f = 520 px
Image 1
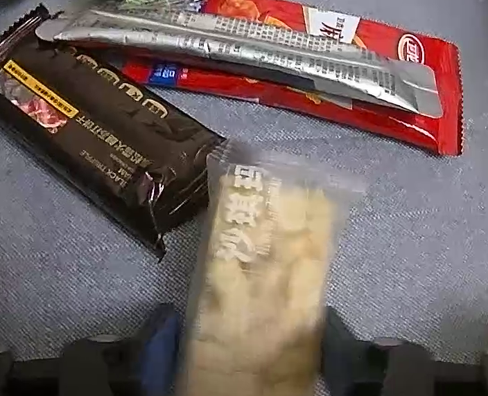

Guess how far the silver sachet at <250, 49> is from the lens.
That's 7.5 inches.

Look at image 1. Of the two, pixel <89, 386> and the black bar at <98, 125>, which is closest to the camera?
Looks like pixel <89, 386>.

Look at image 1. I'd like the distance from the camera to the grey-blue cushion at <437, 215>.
I'd estimate 7.6 inches.

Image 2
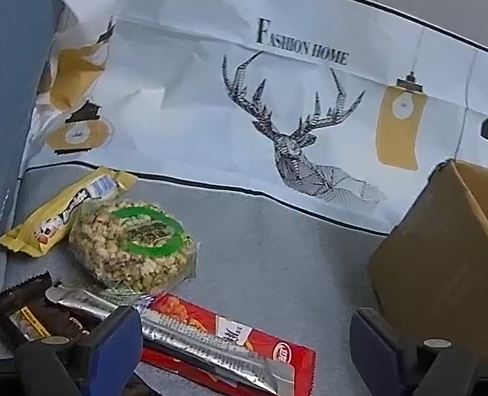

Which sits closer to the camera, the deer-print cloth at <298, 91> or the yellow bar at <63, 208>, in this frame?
The yellow bar is nearer.

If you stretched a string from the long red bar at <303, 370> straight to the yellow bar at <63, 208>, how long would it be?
It comes to 7.8 inches.

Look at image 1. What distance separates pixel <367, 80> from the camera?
Roughly 7.5 inches from the viewpoint.

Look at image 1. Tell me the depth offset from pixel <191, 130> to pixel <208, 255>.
My estimate is -1.5 inches.

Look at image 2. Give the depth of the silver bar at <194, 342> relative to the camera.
Its depth is about 12.1 inches.

